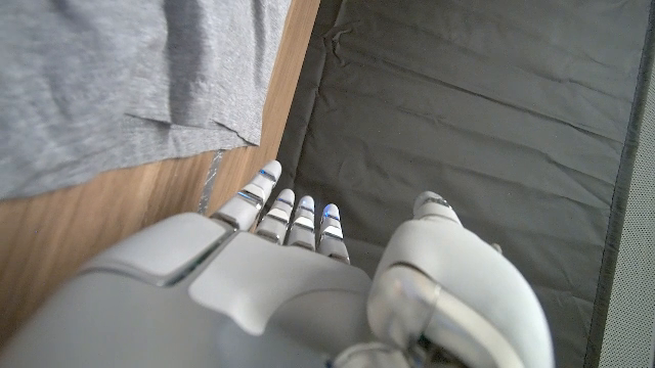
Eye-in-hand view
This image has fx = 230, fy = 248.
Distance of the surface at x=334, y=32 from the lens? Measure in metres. 0.519m.
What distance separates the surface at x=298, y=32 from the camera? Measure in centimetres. 41.2cm.
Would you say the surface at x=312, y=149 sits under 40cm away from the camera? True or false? False.
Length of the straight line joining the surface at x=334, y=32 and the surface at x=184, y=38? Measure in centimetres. 47.1cm.
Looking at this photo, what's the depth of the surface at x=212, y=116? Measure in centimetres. 19.7cm.
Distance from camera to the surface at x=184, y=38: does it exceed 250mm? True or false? False.
